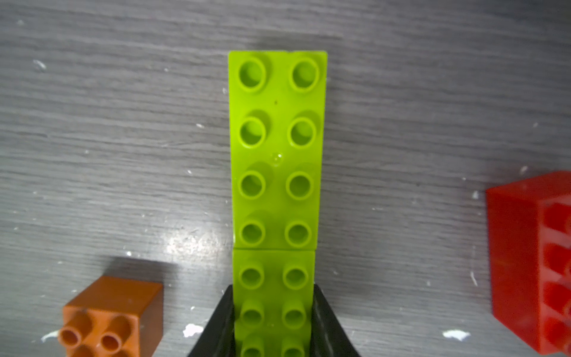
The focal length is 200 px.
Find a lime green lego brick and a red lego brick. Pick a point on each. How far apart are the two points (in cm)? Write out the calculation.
Lime green lego brick: pixel (272, 274), depth: about 7.3 cm
Red lego brick: pixel (114, 315), depth: about 8.2 cm
Difference across the image: about 6.8 cm
Depth difference = 8.2 - 7.3 = 0.9 cm
Distance = sqrt(difference across the image^2 + depth difference^2) = sqrt(6.8^2 + 0.9^2) = 6.9 cm
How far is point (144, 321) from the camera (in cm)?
8.6
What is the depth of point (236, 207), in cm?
6.8
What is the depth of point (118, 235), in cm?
9.6
